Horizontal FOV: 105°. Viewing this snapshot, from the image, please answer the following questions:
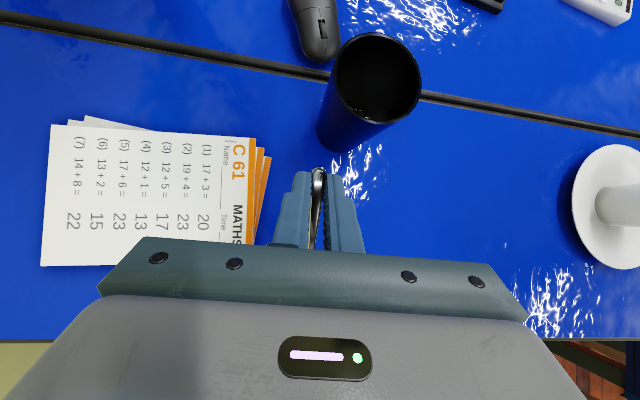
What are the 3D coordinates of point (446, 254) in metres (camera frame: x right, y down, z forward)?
(0.182, 0.078, 0.355)

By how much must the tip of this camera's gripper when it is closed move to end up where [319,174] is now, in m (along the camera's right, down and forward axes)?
(0.001, -0.007, -0.007)

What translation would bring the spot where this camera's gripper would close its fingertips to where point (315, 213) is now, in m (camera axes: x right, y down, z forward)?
(-0.002, 0.019, 0.006)

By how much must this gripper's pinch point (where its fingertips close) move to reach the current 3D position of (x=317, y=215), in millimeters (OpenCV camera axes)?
(0, 20, 7)

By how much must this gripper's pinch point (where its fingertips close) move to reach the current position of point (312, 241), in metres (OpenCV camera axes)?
(-0.004, 0.039, 0.014)

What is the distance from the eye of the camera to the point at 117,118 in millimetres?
288

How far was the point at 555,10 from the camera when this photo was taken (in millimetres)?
414

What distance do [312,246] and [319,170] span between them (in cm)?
5.8

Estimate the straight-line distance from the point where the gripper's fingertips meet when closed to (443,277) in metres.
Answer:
0.103

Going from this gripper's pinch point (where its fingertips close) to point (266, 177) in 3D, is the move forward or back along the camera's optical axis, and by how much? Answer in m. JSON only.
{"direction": "forward", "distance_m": 0.145}

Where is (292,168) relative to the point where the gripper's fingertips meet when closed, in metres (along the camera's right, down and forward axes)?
(-0.034, -0.032, 0.158)

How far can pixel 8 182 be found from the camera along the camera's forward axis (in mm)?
266

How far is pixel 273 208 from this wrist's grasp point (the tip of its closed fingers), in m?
0.163

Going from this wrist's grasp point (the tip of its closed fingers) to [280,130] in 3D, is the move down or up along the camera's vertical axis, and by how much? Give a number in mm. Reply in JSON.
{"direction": "up", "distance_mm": 81}

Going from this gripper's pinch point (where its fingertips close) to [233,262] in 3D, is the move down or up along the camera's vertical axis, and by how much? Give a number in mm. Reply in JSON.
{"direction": "down", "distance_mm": 27}

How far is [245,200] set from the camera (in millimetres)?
291

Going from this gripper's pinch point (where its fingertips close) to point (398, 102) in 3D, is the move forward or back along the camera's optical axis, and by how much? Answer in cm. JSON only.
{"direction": "forward", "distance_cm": 8.2}

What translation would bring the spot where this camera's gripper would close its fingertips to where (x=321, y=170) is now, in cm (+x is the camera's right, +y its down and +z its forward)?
(0.3, -0.9, -0.9)
